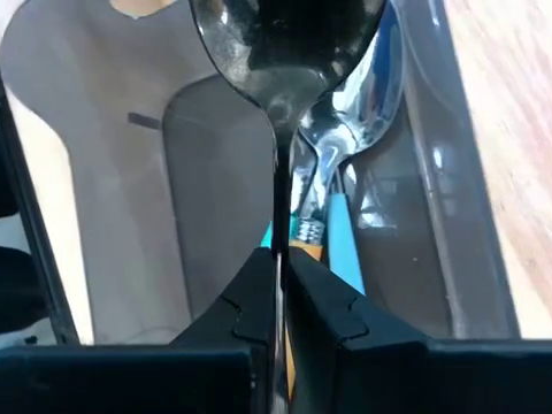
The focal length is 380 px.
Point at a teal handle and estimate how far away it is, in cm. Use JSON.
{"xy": [342, 245], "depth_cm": 13.6}
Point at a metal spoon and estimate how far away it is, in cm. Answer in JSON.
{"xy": [286, 45], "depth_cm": 8.8}
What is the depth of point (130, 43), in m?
0.212
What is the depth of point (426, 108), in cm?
14.8
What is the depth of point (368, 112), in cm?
14.3
